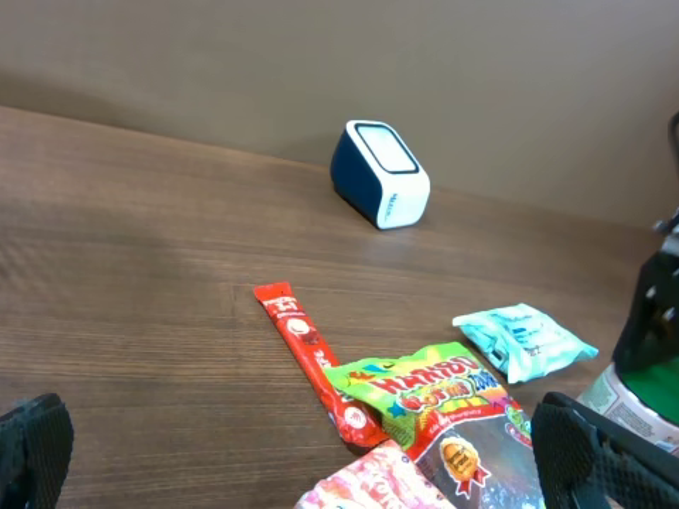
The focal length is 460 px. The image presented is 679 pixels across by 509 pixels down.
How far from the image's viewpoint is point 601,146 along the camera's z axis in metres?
0.778

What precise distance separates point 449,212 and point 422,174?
117 mm

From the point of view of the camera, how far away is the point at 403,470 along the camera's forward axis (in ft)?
0.842

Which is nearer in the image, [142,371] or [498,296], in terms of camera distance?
[142,371]

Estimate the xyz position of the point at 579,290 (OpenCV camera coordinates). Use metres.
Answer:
(0.302, 0.046, 0.600)

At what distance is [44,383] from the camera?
0.253 meters

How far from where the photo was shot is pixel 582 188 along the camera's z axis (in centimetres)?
82.5

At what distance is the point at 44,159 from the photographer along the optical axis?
43.7 centimetres

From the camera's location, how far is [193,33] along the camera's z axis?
51.5cm

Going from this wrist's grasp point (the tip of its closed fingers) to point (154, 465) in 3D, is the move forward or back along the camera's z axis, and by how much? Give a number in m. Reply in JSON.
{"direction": "forward", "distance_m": 0.145}

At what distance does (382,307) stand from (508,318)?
118 mm

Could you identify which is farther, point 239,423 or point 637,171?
point 637,171

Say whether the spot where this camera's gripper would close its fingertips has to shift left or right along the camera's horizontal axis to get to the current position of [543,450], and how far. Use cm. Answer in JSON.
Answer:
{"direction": "right", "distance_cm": 4.9}

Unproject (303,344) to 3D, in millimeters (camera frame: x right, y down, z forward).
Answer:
(-27, 67, 340)

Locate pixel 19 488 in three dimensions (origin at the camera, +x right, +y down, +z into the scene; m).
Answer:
(-0.057, 0.042, 0.077)

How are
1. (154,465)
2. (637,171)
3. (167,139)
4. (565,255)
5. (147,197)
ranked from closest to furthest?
1. (154,465)
2. (147,197)
3. (167,139)
4. (565,255)
5. (637,171)

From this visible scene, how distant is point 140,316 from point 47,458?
0.828 ft

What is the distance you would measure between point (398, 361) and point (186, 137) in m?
0.410

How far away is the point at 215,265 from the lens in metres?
0.396

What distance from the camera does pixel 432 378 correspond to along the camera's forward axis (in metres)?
0.324

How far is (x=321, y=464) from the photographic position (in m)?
0.276

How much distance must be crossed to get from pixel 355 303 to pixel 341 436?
0.487 ft

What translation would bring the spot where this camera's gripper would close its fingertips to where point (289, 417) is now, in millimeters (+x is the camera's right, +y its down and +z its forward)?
(-25, 72, 200)

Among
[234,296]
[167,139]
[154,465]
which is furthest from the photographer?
[167,139]

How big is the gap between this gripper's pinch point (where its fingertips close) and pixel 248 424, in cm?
20.4

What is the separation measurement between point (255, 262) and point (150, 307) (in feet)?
0.372

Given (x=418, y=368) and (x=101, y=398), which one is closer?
(x=101, y=398)
